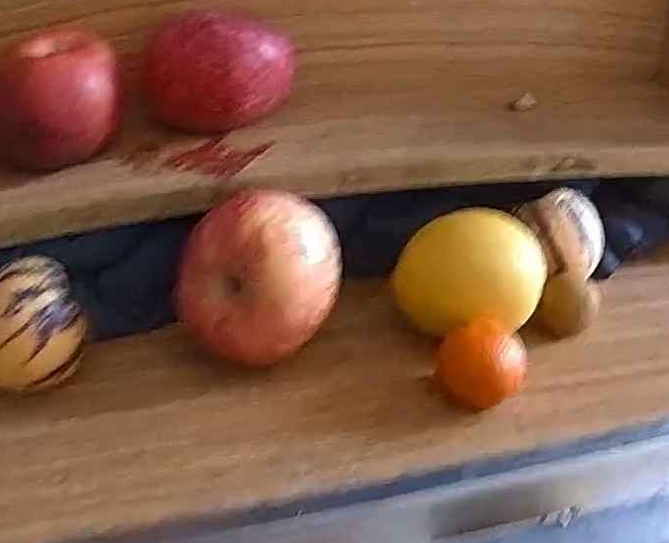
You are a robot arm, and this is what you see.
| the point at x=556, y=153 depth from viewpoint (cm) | 32.8 |
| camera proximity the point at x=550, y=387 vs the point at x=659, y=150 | point at x=550, y=387 |
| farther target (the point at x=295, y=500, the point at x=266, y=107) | point at x=266, y=107 |
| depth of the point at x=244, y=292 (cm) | 27.5 |
